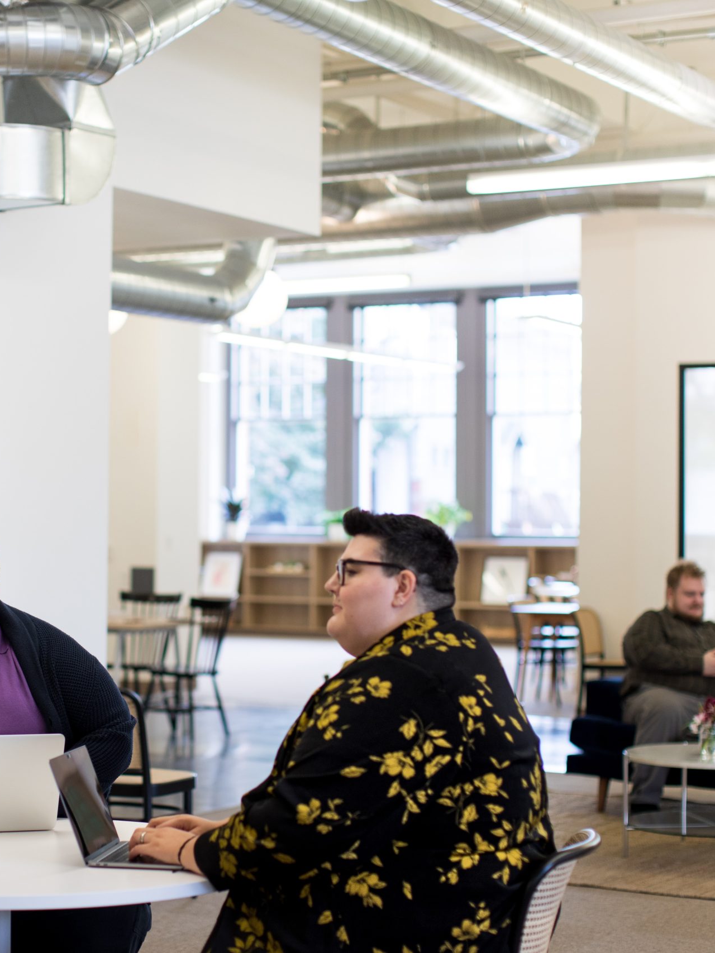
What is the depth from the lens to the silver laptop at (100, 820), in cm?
283.8
